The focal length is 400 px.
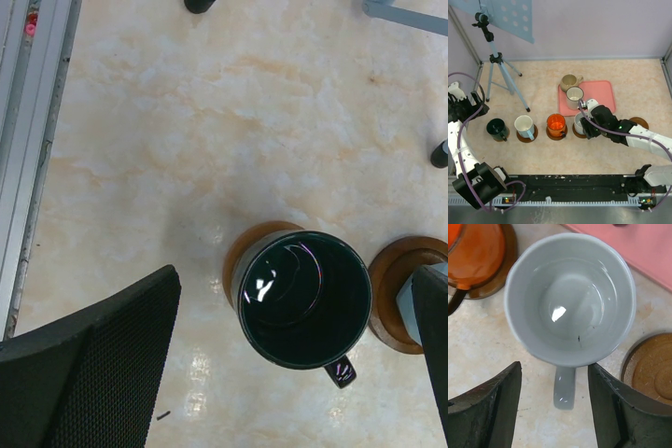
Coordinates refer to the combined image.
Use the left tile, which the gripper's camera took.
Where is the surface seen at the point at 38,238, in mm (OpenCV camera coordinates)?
(-135, 11, 324)

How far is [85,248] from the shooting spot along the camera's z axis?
1.074ft

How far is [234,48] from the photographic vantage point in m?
0.330

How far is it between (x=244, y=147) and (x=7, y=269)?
210mm

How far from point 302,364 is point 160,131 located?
0.669ft

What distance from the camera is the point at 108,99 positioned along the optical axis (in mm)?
324

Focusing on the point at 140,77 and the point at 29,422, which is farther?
the point at 140,77

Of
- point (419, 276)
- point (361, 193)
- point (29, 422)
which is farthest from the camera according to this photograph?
point (361, 193)

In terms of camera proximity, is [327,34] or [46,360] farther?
[327,34]

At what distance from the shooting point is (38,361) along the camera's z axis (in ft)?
0.243

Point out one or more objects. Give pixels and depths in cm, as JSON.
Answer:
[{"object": "green cup", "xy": [300, 297], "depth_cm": 32.9}]

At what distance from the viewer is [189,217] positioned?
0.333 metres

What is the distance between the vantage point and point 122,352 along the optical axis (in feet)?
0.346

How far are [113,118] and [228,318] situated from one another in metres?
0.181

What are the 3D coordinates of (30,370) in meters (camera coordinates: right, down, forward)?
(-0.031, 0.024, 0.072)

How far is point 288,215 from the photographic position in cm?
34.0

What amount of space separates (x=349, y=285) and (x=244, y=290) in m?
0.084

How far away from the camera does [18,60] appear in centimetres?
35.8
